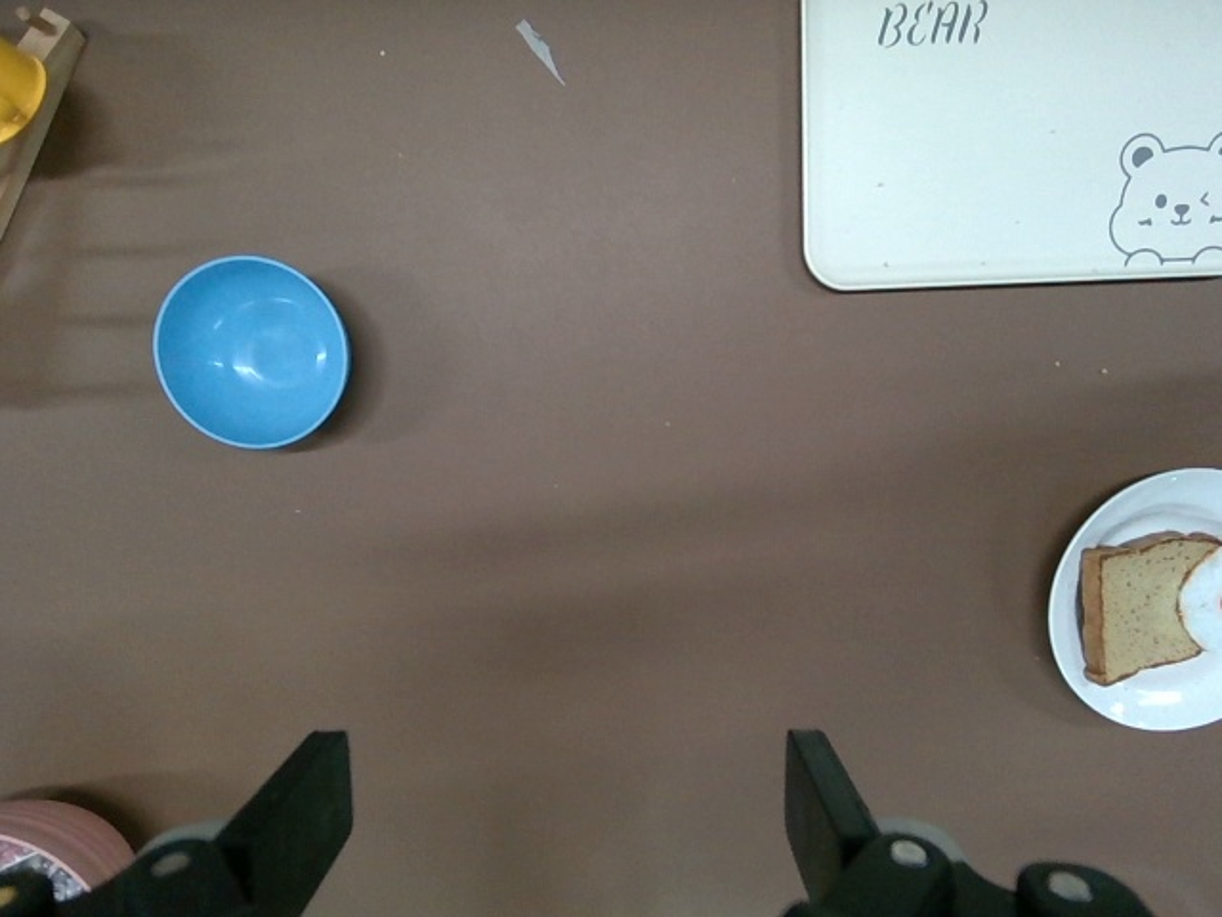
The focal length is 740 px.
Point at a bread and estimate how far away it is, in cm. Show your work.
Position in the image: (1135, 631)
Edges: (1151, 537), (1151, 667)
Size in the image = 667 - 537 = 130 px
Actual size: about 11.1 cm
Distance = focal length * actual size / size in the image = 740 * 11.1 / 130 = 63.2 cm
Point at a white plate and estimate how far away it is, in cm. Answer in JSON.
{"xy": [1165, 698], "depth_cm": 62.4}
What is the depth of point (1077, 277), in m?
0.58
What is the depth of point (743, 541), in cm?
60.7
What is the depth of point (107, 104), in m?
0.54
